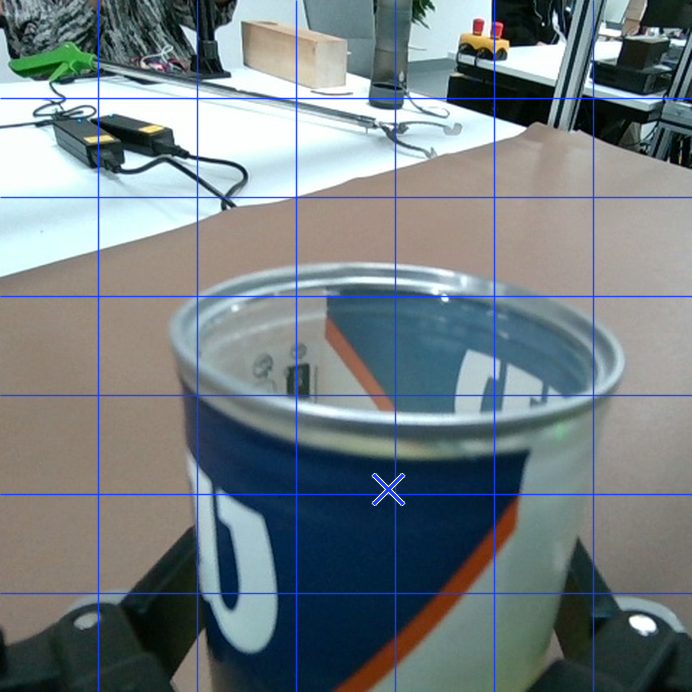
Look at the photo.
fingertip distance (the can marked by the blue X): 8.4cm
